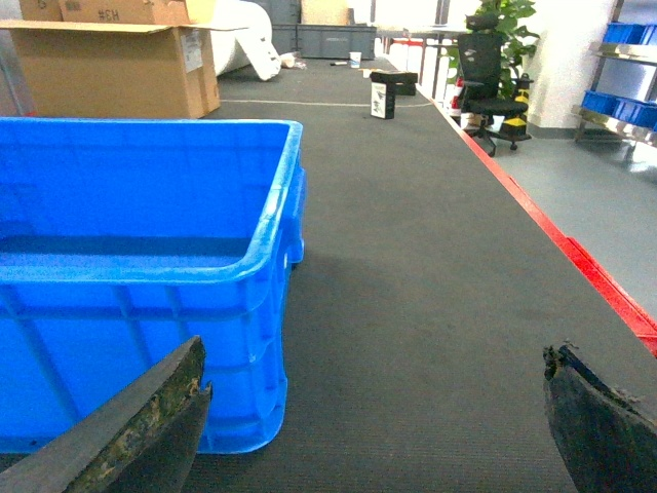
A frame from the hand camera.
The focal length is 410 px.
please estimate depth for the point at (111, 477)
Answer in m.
Somewhere near 0.065 m.

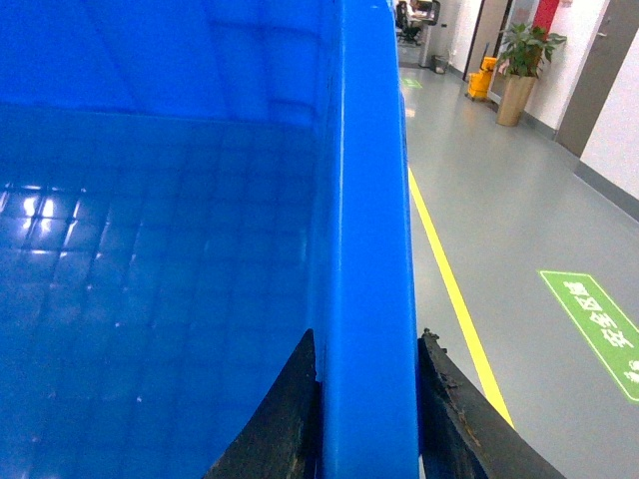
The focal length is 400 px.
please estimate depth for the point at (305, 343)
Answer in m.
Somewhere near 0.082 m.

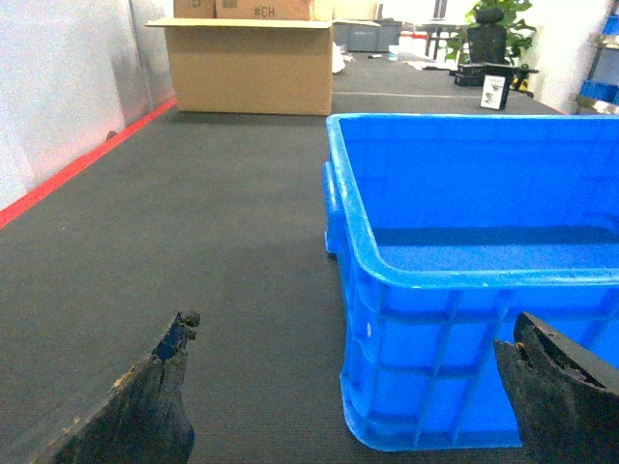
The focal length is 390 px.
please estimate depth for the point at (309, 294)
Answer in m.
Somewhere near 0.445 m.

